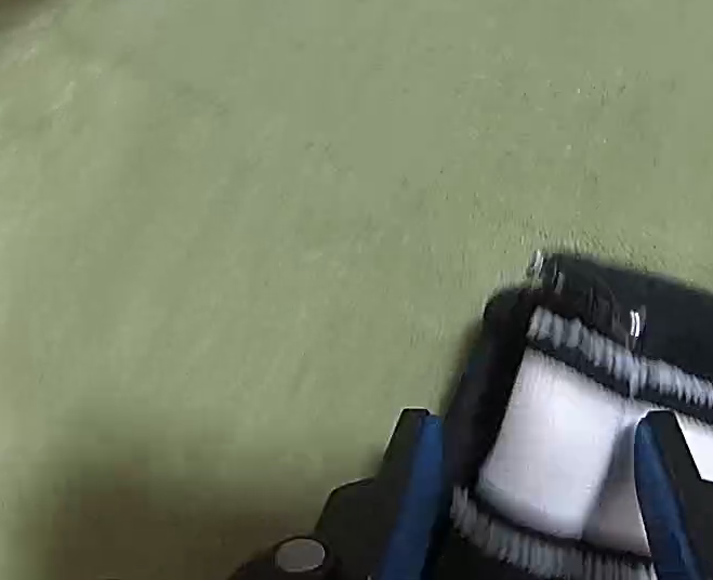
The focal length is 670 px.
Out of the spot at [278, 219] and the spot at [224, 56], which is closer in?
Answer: the spot at [278, 219]
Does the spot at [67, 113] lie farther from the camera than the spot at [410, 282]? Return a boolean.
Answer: true
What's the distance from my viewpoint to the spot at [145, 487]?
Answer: 15.5 centimeters
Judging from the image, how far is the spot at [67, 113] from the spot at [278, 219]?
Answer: 9.3 centimeters
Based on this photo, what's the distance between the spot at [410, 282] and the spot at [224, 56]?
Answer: 10.8 centimeters
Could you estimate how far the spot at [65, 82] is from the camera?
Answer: 21.9 centimeters
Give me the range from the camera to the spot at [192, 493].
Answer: 15.3 centimeters
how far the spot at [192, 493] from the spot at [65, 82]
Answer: 15.2 centimeters
